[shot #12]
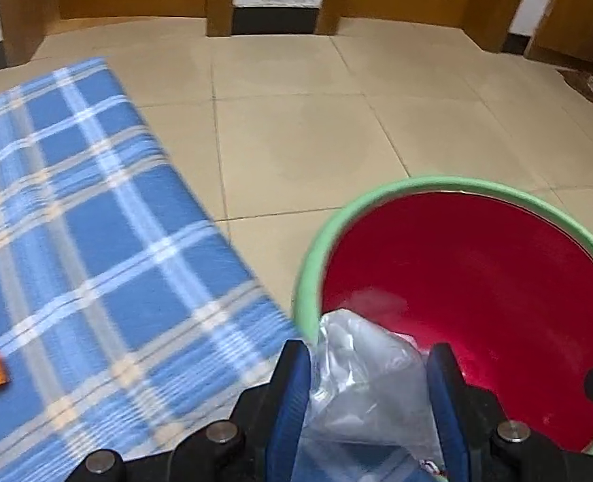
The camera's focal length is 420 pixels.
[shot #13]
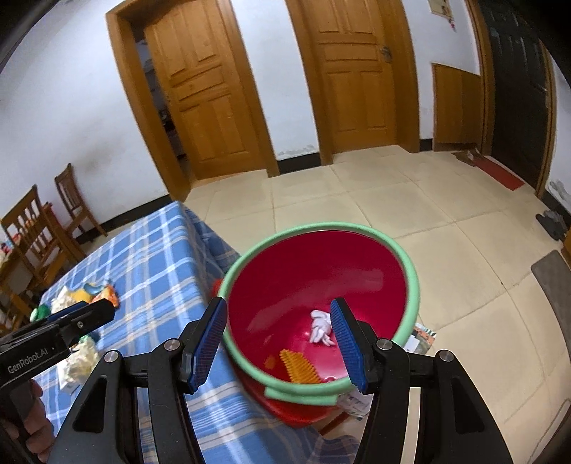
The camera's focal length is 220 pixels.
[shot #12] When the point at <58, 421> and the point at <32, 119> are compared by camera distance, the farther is the point at <32, 119>.
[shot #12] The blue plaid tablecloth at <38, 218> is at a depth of 22 cm.
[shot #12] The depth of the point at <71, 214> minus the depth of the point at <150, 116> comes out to -95 cm.
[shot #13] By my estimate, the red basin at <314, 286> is 41 cm from the camera.
